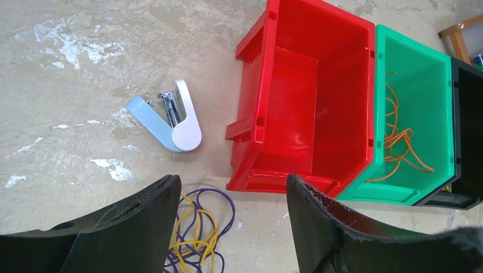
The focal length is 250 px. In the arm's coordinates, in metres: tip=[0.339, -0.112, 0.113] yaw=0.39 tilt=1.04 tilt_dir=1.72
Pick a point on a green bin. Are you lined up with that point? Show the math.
Green bin: pixel (420, 82)
Going straight down, the gripper lands at: (198, 180)
Gap right in the picture ≈ 0.262 m
Gap up in the picture ≈ 0.122 m
Picture right, in the arm's axes = (cos(yaw), sin(yaw)) = (cos(0.39), sin(0.39)) = (0.925, 0.380)
Picture up, in the arm's axes = (-sin(yaw), cos(yaw)) = (-0.380, 0.925)
Move = gap right · picture right + gap up · picture up = 0.262 · (0.925, 0.380) + 0.122 · (-0.380, 0.925) = (0.196, 0.212) m
New position = tip + move = (0.339, -0.112) + (0.196, 0.212) = (0.535, 0.100) m
Length of the move = √(0.196² + 0.212²) = 0.289 m
Lined up (within 0.02 m)? 0.289 ≥ 0.02, so no
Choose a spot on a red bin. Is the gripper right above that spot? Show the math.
Red bin: pixel (301, 132)
Going straight down, the gripper lands at: (198, 180)
Gap right in the picture ≈ 0.118 m
Gap up in the picture ≈ 0.056 m
Picture right, in the arm's axes = (cos(yaw), sin(yaw)) = (cos(0.39), sin(0.39)) = (0.925, 0.380)
Picture up, in the arm's axes = (-sin(yaw), cos(yaw)) = (-0.380, 0.925)
Move = gap right · picture right + gap up · picture up = 0.118 · (0.925, 0.380) + 0.056 · (-0.380, 0.925) = (0.088, 0.097) m
New position = tip + move = (0.339, -0.112) + (0.088, 0.097) = (0.427, -0.015) m
Length of the move = √(0.088² + 0.097²) = 0.131 m
Lined up (within 0.02 m)? 0.131 ≥ 0.02, so no
